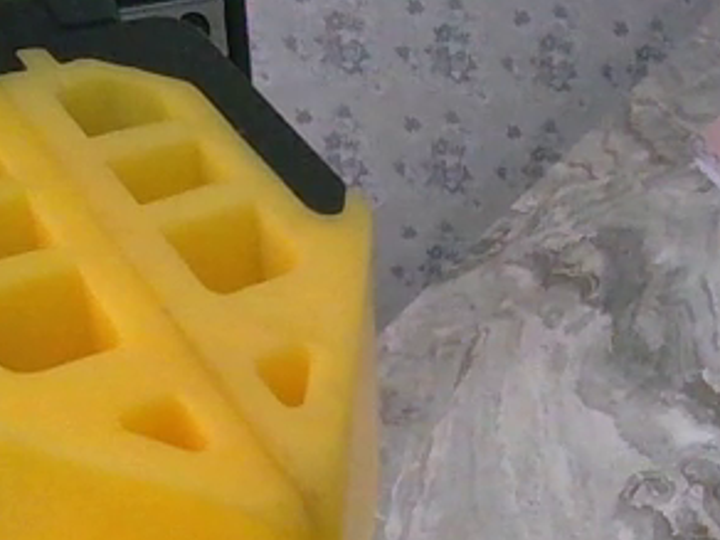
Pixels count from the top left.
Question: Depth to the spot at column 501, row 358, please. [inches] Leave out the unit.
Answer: 23.8

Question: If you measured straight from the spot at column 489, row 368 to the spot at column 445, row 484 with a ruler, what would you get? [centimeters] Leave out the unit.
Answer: 8.8

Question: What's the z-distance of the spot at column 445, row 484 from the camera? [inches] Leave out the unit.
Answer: 21.8

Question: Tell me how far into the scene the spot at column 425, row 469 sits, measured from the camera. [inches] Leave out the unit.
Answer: 22.7

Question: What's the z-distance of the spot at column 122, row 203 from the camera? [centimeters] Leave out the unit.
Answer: 9.0

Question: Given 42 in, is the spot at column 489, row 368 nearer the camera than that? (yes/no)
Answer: yes

